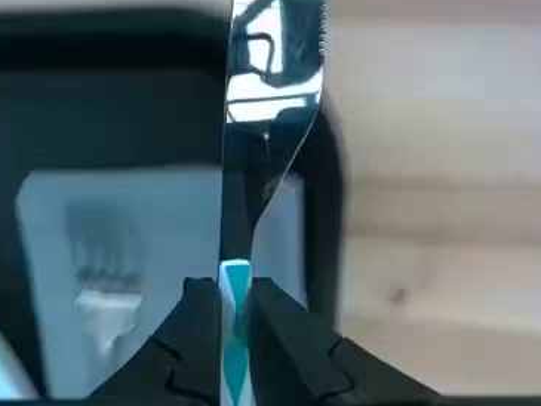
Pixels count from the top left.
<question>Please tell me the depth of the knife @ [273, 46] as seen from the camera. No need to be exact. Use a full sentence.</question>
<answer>The camera depth at the knife @ [273, 46] is 0.12 m.</answer>
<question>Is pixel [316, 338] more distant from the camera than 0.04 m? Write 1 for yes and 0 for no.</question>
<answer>1</answer>
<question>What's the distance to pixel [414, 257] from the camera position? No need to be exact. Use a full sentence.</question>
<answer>The camera's distance to pixel [414, 257] comes out to 0.20 m.</answer>
